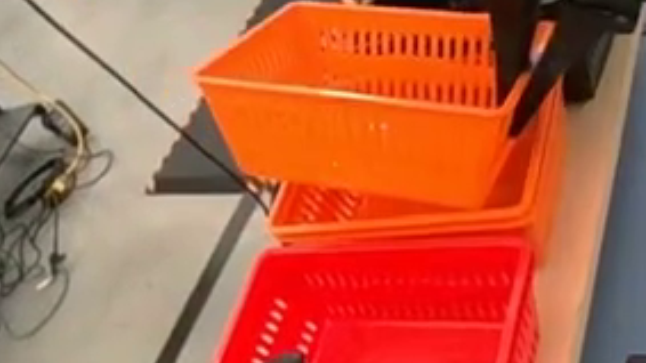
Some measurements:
Tell me the distance between the camera and the orange basket at column 428, row 218. I need it in meters. Number only. -> 0.347
Need to know if the surface at column 279, row 323 is further from the camera than the surface at column 537, row 3. (Y/N) -> Y
the surface at column 156, row 1 vs the surface at column 428, row 5, which is further away -> surface at column 156, row 1
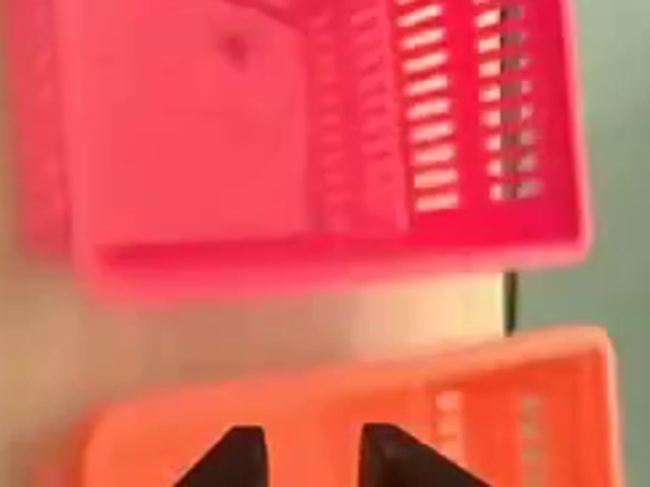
Tell me the distance between the camera and the pinkish-red basket at column 276, row 65. I need it in meters. Number only. -> 0.266
Need to know if the surface at column 517, row 30 is further from the camera than the surface at column 119, row 335. (Y/N) -> Y
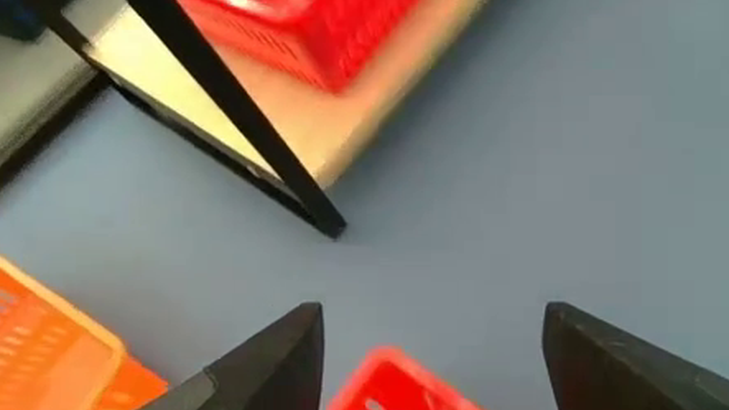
Tell me the distance between the camera and the surface at column 570, row 71. I need it in meters. Number only. -> 0.283
Need to know if the surface at column 252, row 236 is further from the camera than the surface at column 608, row 376. (Y/N) -> Y
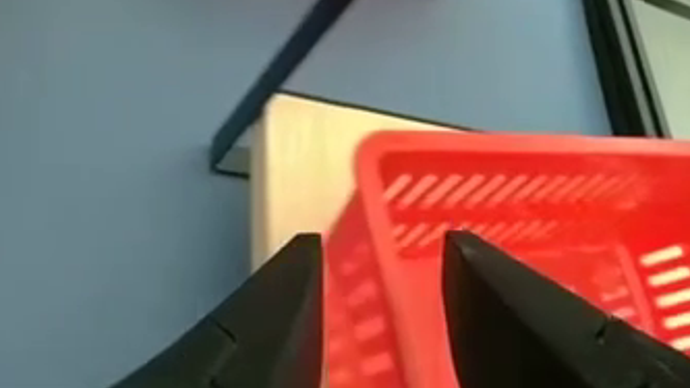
Tell me the distance between the camera and the shelf board at column 303, row 171. I need it in meters. Number only. -> 0.198
Need to know if the surface at column 202, row 142 is further from the camera than the side wall at column 374, row 283. (Y/N) -> Y
